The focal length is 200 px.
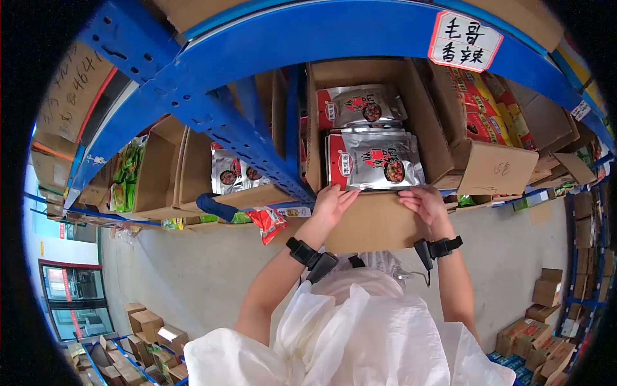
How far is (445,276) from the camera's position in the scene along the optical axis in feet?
1.07

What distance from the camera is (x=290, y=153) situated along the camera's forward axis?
0.49 metres

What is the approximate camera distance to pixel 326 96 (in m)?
0.55

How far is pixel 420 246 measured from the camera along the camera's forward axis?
38.8cm

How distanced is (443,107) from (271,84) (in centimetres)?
48.2

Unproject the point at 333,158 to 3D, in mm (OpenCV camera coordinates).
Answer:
(34, -117, 489)

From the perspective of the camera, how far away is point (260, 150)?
27.6 cm

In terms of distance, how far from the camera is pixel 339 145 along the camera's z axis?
0.50 metres

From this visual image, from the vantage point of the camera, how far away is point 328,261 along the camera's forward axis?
36.1 centimetres

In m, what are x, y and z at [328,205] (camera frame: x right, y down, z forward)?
(0.016, 0.001, 0.387)

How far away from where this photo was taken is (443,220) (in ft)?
1.14

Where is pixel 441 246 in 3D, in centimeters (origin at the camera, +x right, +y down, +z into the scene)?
(24.6, 8.5, 34.0)

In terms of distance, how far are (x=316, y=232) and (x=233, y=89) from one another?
0.910 feet

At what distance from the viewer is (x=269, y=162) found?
325 millimetres
